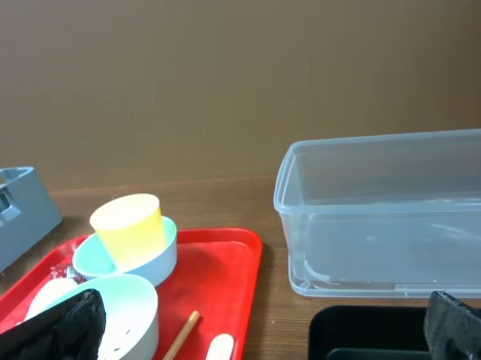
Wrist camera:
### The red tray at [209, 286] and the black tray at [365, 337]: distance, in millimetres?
176 mm

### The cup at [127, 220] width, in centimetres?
6.8 cm

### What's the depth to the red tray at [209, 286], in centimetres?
37.3 cm

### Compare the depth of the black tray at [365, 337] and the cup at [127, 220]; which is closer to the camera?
the black tray

